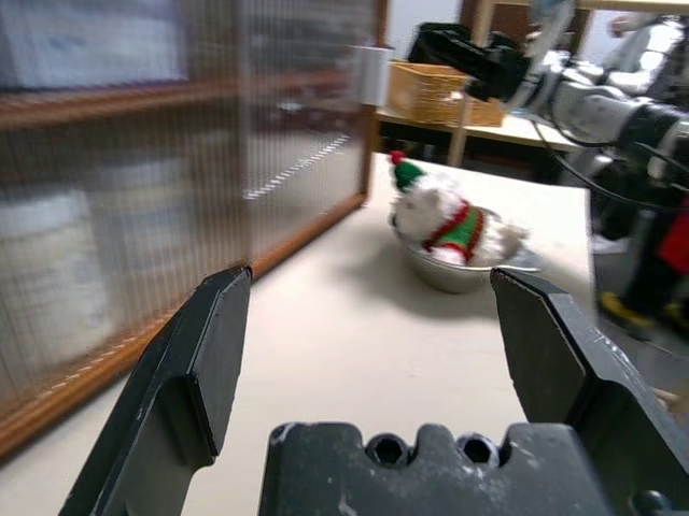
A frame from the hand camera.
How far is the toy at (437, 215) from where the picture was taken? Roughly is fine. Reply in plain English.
The camera sees the toy at (437, 215) at a depth of 15 in.
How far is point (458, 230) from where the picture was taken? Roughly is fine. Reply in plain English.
The camera sees point (458, 230) at a depth of 15 in.
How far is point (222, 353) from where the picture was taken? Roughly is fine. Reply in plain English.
The camera sees point (222, 353) at a depth of 3 in.
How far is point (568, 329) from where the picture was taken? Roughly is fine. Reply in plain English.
The camera sees point (568, 329) at a depth of 3 in.
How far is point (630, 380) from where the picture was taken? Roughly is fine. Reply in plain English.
The camera sees point (630, 380) at a depth of 3 in.
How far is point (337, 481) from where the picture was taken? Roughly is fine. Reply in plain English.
The camera sees point (337, 481) at a depth of 2 in.
